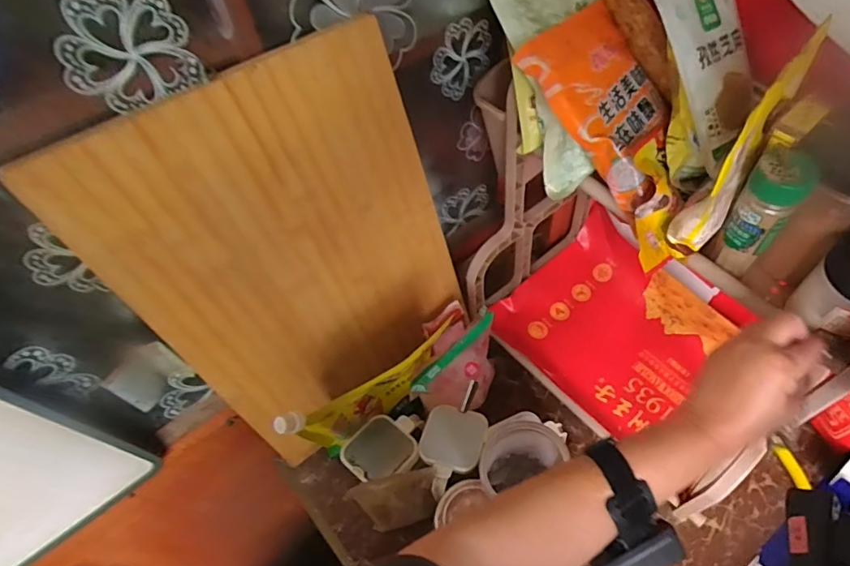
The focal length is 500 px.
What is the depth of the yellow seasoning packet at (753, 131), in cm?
39.6
